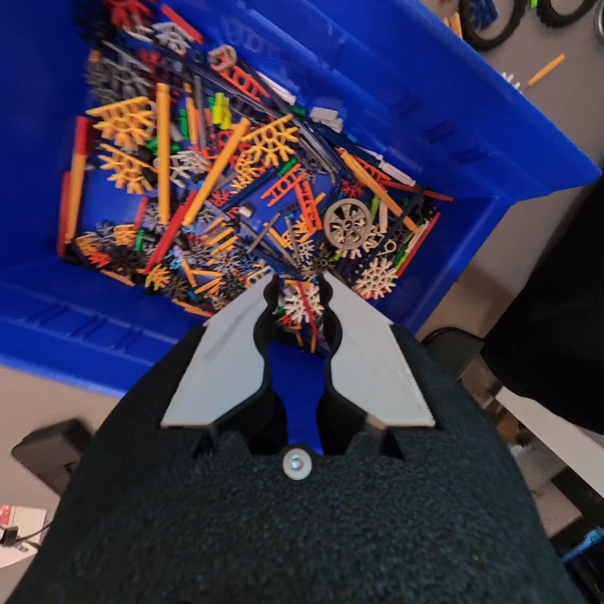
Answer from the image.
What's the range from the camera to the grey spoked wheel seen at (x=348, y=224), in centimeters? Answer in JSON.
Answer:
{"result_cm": 20.4}
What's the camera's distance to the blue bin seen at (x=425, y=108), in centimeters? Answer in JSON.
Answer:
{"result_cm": 12.9}
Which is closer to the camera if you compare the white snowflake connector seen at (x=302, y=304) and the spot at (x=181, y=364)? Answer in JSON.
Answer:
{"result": "spot at (x=181, y=364)"}
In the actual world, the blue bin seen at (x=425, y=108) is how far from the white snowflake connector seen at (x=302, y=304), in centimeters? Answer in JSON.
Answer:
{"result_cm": 15.4}
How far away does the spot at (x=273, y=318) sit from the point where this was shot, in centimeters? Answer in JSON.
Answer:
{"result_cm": 23.2}
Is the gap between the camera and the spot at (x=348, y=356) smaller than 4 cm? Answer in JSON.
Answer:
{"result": false}
